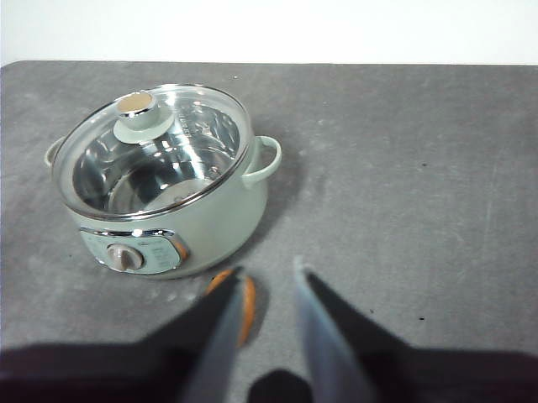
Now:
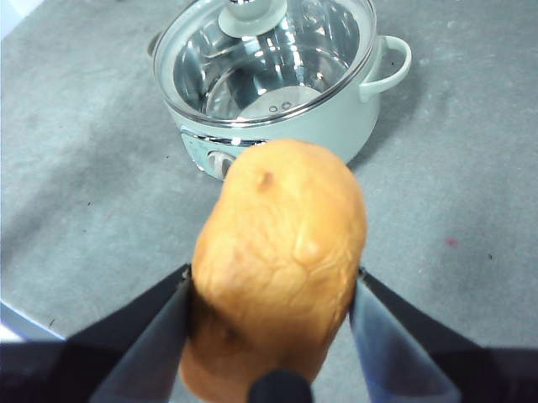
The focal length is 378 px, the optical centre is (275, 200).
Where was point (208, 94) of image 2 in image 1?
[109, 193]
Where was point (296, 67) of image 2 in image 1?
[193, 163]
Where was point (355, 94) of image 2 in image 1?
[240, 183]
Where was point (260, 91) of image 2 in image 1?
[162, 186]
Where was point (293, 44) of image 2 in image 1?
[188, 144]
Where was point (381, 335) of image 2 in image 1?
on the gripper
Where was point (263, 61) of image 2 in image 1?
[162, 160]
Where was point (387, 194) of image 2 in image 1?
[283, 266]
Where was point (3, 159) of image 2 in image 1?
out of view
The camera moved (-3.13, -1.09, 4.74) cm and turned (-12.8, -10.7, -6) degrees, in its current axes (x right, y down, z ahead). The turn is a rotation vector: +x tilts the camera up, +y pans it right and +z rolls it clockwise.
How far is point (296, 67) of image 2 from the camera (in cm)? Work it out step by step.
In image 1: (193, 163)
Lens distortion: small
With the camera's turn undone = (193, 163) rotated by (12.8, 10.7, 6) degrees = (272, 71)
Disparity in x = 272 - 296 = -24 px
Pixels from centre = 272 - 275 = -3 px
Depth = (focal length × move right - pixels from centre × move ahead) / disparity = (378 × (-3.13) - (-3) × 4.74) / (-24) = (-1183.14 - (-14.22)) / (-24) = -1168.92 / (-24) = 48.7 cm
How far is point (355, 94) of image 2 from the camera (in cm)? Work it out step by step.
In image 1: (240, 183)
Lens distortion: small
With the camera's turn undone = (240, 183) rotated by (12.8, 10.7, 6) degrees = (318, 96)
Disparity in x = 318 - 355 = -37 px
Pixels from centre = 318 - 275 = 43 px
Depth = (focal length × move right - pixels from centre × move ahead) / disparity = (378 × (-3.13) - 43 × 4.74) / (-37) = (-1183.14 - 203.82) / (-37) = -1386.96 / (-37) = 37.5 cm
